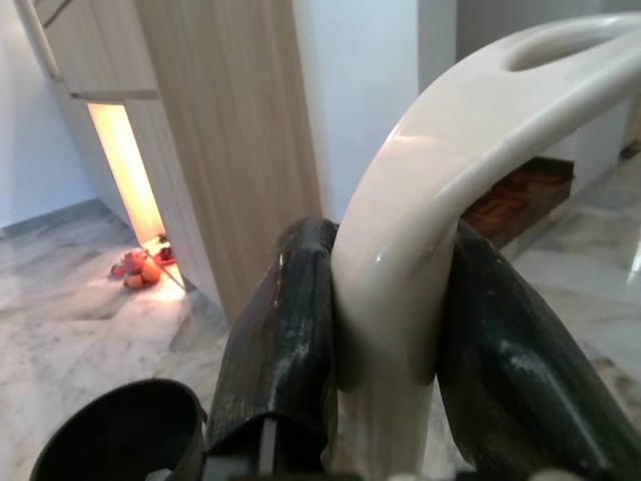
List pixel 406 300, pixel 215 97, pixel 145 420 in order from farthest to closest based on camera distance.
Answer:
pixel 215 97 > pixel 145 420 > pixel 406 300

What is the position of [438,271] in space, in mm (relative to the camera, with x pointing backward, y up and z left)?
(-63, -6, -18)

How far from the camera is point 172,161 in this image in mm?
1142

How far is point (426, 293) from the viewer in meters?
0.063

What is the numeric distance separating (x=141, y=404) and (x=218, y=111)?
74.7cm

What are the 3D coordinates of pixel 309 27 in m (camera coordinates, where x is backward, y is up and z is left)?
(-1.153, 0.585, 0.034)

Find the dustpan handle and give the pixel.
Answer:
(440, 171)

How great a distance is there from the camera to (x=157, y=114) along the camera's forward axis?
1090mm

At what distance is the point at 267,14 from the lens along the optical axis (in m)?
1.120

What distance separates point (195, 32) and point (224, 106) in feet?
0.624

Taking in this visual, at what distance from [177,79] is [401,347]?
1.098 meters

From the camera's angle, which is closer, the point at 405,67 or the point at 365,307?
the point at 365,307

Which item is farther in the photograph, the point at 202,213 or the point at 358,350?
the point at 202,213

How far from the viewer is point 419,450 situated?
95 mm

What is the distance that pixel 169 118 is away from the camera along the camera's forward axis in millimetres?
1039

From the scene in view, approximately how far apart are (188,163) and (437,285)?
3.672 ft

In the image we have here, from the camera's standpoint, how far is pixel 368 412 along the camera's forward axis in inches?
3.02

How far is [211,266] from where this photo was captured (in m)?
1.240
